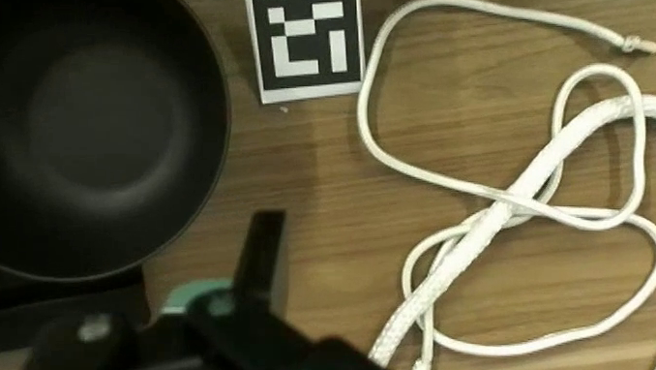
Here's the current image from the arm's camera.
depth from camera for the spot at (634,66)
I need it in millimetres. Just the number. 445
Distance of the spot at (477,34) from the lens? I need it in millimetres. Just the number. 441
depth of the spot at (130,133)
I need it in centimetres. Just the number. 43.6
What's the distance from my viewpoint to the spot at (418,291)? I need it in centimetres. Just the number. 44.8
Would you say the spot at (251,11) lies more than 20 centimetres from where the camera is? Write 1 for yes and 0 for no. 1
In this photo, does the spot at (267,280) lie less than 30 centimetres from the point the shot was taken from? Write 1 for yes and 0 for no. 1
